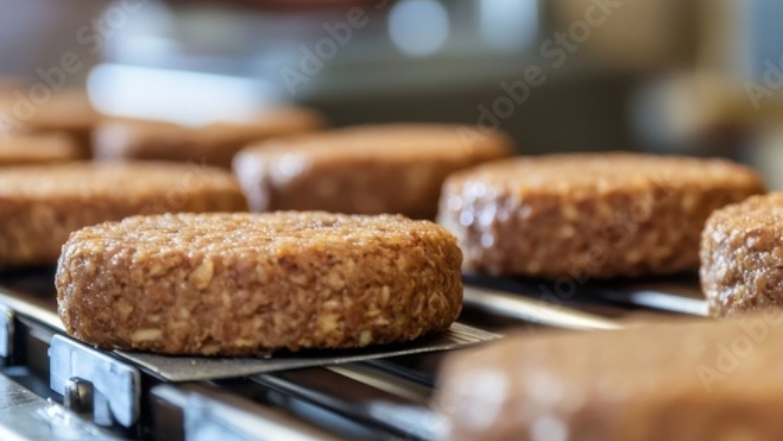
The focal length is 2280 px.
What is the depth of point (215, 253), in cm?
54.7
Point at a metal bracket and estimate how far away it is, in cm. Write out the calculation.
Pixel: (97, 383)
Edge pixels: (50, 346), (140, 417)
Size in the image = √((140 - 50)² + (417 - 346)²) = 115 px
Real size ≈ 2.7 cm
Distance = focal length × real size / size in the image = 2280 × 2.7 / 115 = 53.5 cm
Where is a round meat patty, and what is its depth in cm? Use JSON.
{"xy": [758, 440], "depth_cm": 39.7}
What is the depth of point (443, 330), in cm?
58.2
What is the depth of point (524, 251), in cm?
65.1
